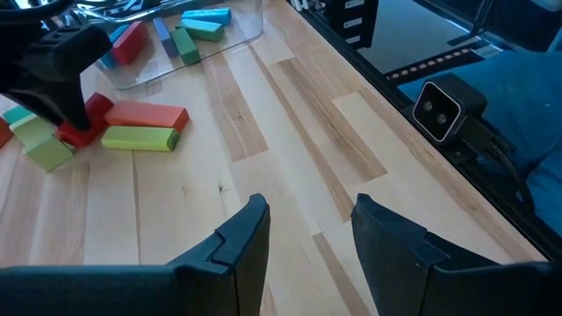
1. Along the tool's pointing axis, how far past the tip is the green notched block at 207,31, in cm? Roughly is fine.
around 35cm
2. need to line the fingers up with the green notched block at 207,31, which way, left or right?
left
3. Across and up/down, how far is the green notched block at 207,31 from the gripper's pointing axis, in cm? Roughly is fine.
12cm to the left; 9cm up
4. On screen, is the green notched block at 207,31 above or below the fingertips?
above
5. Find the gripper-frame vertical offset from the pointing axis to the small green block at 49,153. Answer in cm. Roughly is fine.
3cm down
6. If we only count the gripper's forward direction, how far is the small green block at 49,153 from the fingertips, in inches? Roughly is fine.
around 7in
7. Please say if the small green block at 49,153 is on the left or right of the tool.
left
